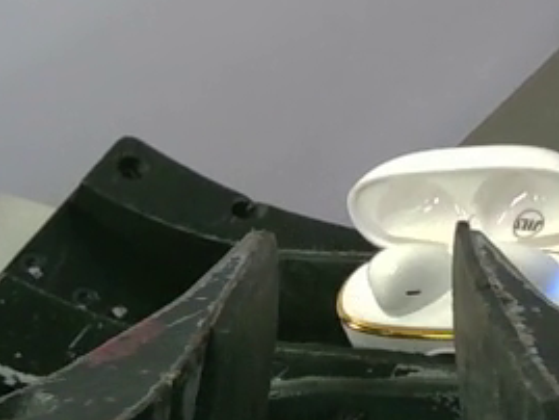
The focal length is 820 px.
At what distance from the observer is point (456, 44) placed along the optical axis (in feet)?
2.596

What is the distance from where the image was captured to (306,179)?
2.458 ft

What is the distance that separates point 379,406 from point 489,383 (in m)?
0.063

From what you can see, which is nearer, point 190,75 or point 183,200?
point 183,200

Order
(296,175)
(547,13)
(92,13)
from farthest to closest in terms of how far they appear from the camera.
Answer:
(547,13) > (296,175) > (92,13)

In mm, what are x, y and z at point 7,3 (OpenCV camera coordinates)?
(-200, -154, 620)

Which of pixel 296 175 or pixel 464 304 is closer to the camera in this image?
pixel 464 304

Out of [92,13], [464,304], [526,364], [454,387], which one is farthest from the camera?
[92,13]

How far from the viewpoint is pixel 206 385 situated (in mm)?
89

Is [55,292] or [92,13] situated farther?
[92,13]

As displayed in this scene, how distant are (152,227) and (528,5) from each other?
2.336 feet

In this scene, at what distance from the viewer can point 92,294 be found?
0.678 feet

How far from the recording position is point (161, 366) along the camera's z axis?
0.294 feet

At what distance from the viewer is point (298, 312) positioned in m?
0.202

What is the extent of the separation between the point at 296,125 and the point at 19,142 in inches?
9.09

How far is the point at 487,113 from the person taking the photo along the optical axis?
2.694 ft

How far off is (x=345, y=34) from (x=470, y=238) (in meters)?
0.624

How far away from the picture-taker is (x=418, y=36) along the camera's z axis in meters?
0.771

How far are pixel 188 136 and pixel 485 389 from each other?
1.988 ft

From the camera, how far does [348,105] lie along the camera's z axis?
75.3 centimetres

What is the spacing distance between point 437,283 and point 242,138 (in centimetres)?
56.6

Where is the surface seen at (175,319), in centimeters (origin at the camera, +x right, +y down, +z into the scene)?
(-1.3, 1.3, 10.5)

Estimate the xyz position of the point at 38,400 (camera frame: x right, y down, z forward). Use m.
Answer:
(-0.022, 0.017, 0.081)
